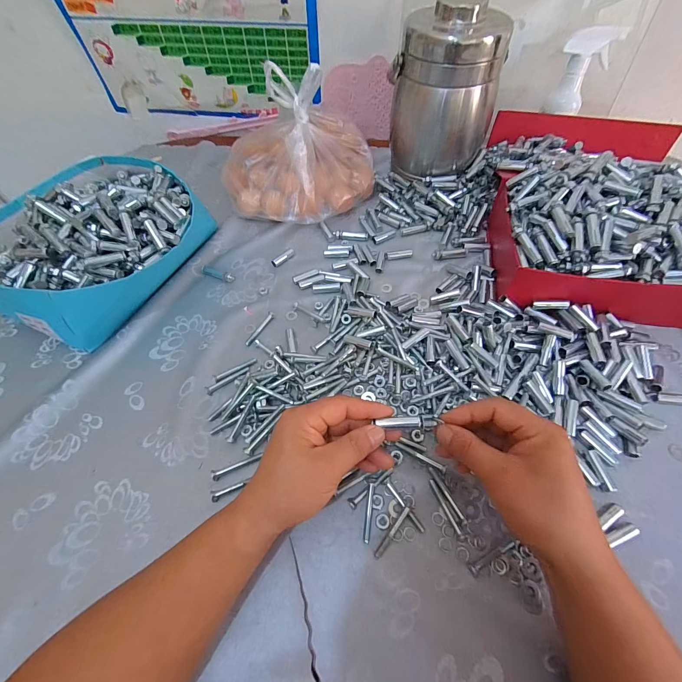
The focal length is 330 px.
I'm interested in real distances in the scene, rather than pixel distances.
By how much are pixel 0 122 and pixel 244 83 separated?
29.05 inches

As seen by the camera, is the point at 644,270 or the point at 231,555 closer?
the point at 231,555

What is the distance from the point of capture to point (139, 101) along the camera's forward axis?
0.723 metres

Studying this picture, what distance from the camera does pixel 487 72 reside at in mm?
477

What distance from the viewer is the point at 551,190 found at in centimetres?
43.1

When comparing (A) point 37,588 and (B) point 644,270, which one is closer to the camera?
(A) point 37,588

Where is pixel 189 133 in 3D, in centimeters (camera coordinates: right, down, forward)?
(-34.9, -47.9, 76.7)

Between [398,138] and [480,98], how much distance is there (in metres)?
0.132

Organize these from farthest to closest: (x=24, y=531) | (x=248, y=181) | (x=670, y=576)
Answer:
(x=248, y=181), (x=24, y=531), (x=670, y=576)

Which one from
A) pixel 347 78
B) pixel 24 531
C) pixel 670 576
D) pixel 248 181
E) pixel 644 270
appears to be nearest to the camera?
pixel 670 576

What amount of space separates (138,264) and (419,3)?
0.604 meters

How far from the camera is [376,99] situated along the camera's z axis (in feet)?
2.204

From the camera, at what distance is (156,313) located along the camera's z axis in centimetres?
46.6

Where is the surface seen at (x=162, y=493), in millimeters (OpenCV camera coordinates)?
(-181, 155, 338)

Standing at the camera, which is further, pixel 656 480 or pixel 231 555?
pixel 656 480

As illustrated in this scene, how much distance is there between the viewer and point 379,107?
68.3 centimetres

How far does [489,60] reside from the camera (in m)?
0.465

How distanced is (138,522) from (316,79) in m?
0.579

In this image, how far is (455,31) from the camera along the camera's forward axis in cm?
44.9

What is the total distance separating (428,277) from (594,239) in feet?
0.642

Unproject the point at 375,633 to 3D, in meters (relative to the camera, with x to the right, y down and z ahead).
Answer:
(0.029, 0.239, 0.272)

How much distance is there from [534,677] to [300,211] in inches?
22.97

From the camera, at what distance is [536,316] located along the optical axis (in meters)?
0.428
